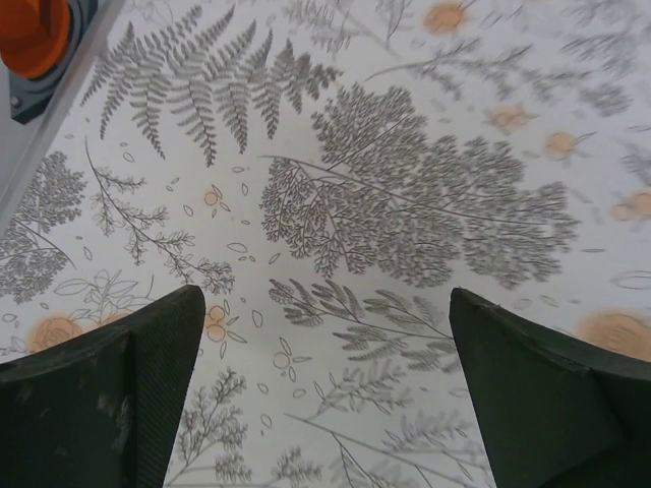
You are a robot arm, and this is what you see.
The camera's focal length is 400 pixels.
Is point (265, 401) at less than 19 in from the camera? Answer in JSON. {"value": true}
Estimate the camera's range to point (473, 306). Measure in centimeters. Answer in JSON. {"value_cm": 12.3}
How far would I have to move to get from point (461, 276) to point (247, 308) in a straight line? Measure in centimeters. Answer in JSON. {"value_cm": 10.8}
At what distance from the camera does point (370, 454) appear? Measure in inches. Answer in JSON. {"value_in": 7.2}
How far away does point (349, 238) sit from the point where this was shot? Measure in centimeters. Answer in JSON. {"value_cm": 20.5}
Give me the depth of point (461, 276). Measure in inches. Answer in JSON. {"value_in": 7.6}
